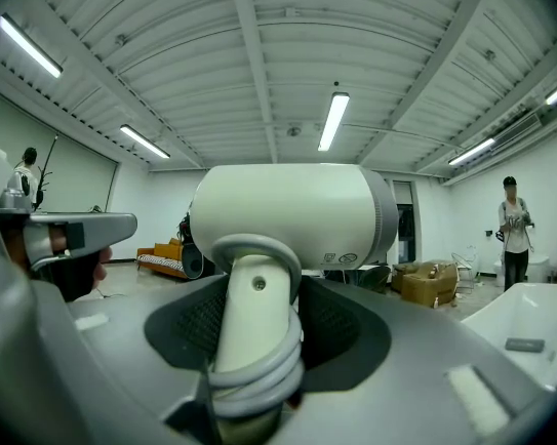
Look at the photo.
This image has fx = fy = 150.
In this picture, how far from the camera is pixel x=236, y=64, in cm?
Looks like 118cm.

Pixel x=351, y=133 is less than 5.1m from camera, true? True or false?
true

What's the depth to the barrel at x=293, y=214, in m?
I'd say 0.08m.

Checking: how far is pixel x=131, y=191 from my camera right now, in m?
Somewhere near 3.37m.

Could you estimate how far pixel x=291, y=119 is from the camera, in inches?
Estimated at 86in.

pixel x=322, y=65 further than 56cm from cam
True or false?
true

